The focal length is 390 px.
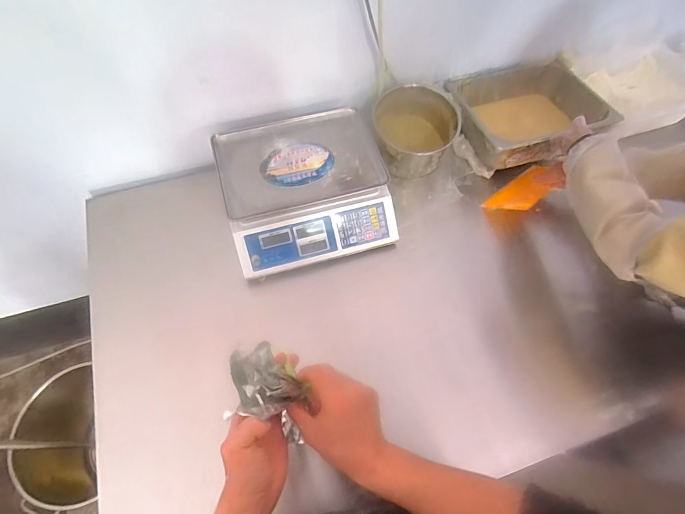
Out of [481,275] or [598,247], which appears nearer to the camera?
[598,247]

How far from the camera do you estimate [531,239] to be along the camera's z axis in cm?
95.9

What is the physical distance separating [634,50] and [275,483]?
129.0 cm

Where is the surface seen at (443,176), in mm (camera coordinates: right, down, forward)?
(245, -194, 946)

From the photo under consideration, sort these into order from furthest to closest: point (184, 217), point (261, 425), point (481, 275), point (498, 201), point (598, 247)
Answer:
point (481, 275)
point (498, 201)
point (184, 217)
point (598, 247)
point (261, 425)

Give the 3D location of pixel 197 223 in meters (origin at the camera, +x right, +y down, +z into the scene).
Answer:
(-0.283, -0.066, 0.765)

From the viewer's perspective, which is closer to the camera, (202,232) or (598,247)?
(598,247)

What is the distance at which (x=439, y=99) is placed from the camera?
91.1 cm

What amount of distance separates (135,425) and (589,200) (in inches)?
35.70

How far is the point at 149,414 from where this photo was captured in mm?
719

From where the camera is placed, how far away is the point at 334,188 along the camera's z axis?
0.794 meters

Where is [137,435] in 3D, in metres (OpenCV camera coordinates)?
(-0.366, 0.319, 0.699)

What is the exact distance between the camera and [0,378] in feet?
4.863

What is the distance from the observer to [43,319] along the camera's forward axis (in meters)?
1.680

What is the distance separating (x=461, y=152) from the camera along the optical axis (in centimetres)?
98.8

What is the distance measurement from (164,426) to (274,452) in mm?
372

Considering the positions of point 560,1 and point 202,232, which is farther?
point 560,1

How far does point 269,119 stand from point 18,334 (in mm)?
1494

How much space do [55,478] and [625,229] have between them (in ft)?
4.901

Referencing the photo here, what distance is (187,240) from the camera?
764mm

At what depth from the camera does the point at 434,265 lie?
3.311ft

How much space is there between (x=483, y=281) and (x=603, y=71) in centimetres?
65.4

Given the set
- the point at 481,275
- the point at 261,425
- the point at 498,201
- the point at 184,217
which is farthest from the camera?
the point at 481,275
